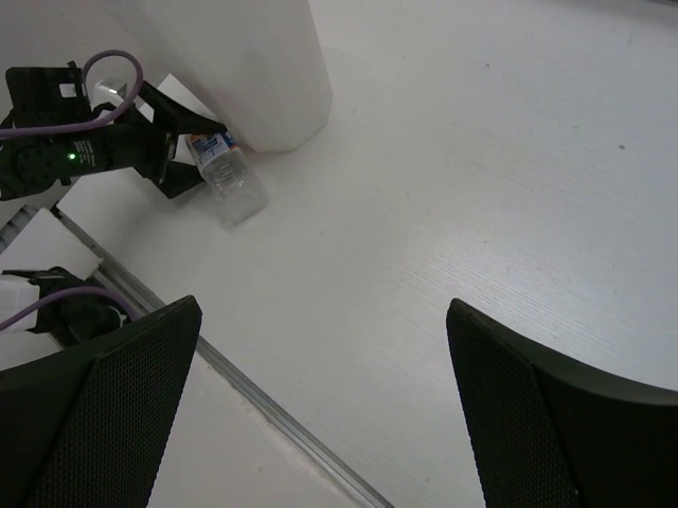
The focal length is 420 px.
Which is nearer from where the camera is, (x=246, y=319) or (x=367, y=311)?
(x=367, y=311)

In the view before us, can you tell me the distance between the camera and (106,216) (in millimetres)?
666

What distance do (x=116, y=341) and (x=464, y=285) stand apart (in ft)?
1.39

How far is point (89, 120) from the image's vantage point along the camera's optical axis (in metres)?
0.45

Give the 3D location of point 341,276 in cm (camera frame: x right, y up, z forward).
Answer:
(0.3, -2.0, 52.0)

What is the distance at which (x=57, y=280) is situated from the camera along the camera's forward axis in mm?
470

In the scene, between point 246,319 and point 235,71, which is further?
point 246,319

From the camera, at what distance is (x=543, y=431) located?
80 millimetres

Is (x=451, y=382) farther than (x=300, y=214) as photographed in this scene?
No

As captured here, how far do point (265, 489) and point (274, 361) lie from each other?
139mm

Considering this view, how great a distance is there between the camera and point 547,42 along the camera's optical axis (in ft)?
1.84

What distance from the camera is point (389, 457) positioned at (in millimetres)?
434

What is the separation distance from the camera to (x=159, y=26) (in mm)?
378

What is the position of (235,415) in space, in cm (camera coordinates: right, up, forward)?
(-12.3, -18.4, 49.0)

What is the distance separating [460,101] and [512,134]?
0.09 metres

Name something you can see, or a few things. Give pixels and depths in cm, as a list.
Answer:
- bin (244, 64): 44.2 cm
- bottle (229, 179): 56.5 cm

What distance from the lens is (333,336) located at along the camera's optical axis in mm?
496

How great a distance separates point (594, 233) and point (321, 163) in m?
0.35
